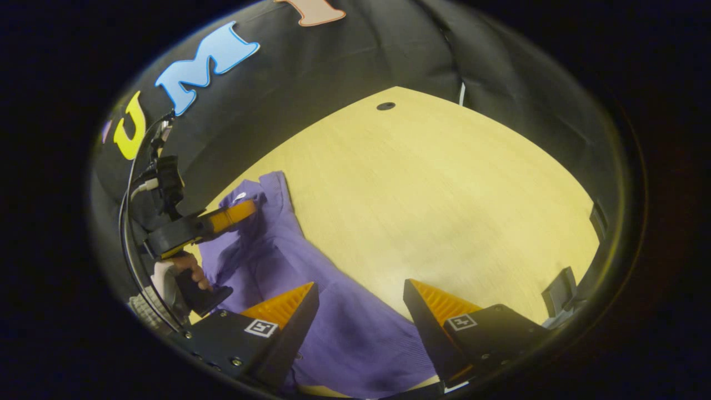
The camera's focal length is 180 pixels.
Q1. What's the distance to the purple shirt seen at <333, 328> from the camera position? (Unit: centimetres) Round it.
A1. approx. 17 centimetres

Q2. Camera-to-surface at <404, 324> range? (Unit: centimetres) Round it.
A2. approx. 15 centimetres

Q3. Now determine: the surface at <483, 103> or the surface at <484, 297>, which is farther from the camera?
A3. the surface at <483, 103>

Q4. Please give distance of the surface at <262, 130> from the purple shirt seen at <333, 328>. (Unit: centimetres) Round it.
A4. approx. 61 centimetres

Q5. Compare the surface at <246, 238> with the surface at <294, 80>: which one is closer to the camera?
A5. the surface at <246, 238>

